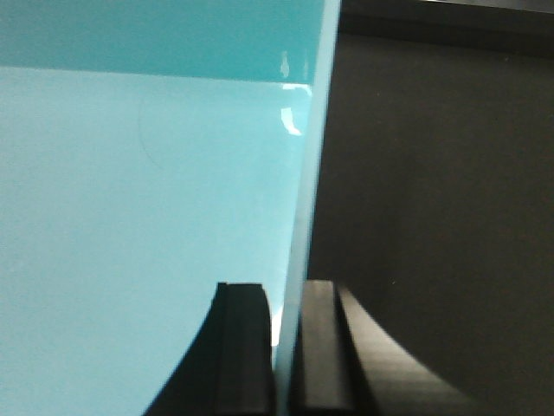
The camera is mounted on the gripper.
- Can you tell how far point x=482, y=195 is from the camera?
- Looks like 580mm.
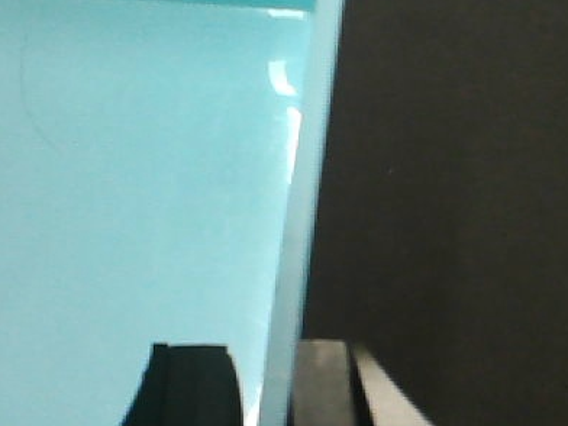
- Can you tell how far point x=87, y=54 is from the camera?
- Looks like 226mm.
